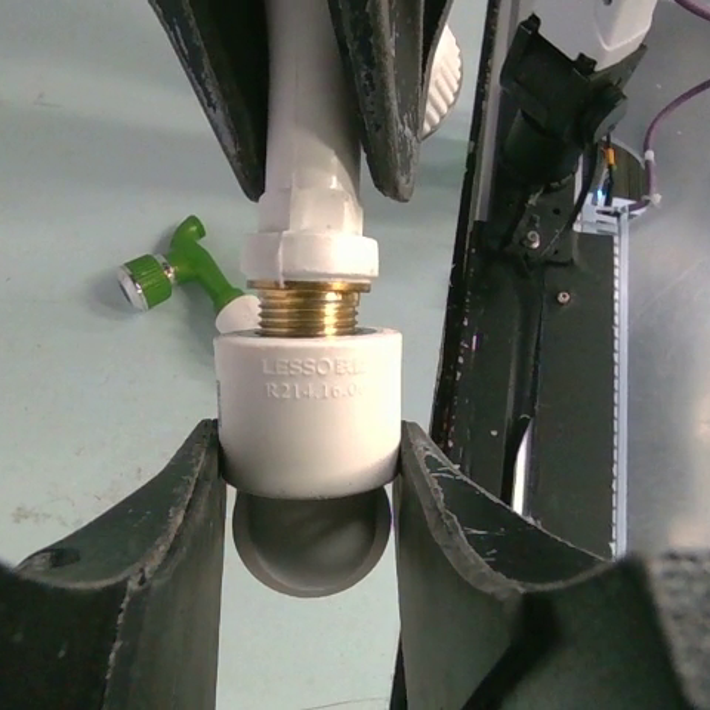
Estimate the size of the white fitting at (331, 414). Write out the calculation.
Physical size ≈ 3.5 cm
Opposite edges: (218, 416), (399, 414)
Size in the image = √((399 - 218)² + (416 - 414)²) = 181 px
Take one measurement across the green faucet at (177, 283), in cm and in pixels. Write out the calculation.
Physical size ≈ 6.8 cm
Opposite edges: (141, 310), (212, 257)
Size in the image = √((212 - 141)² + (310 - 257)²) = 89 px
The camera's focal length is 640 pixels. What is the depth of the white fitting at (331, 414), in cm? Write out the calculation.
Depth = focal length · physical size / size in the image = 640 · 3.5 / 181 = 12.4 cm
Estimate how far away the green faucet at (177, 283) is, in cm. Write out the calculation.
Depth = focal length · physical size / size in the image = 640 · 6.8 / 89 = 48.9 cm
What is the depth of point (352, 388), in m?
0.12
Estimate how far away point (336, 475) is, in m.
0.12
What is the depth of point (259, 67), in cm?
12.1
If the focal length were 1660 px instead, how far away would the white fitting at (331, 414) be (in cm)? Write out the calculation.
Depth = focal length · physical size / size in the image = 1660 · 3.5 / 181 = 32.1 cm
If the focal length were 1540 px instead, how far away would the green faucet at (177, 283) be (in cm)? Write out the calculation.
Depth = focal length · physical size / size in the image = 1540 · 6.8 / 89 = 117.7 cm
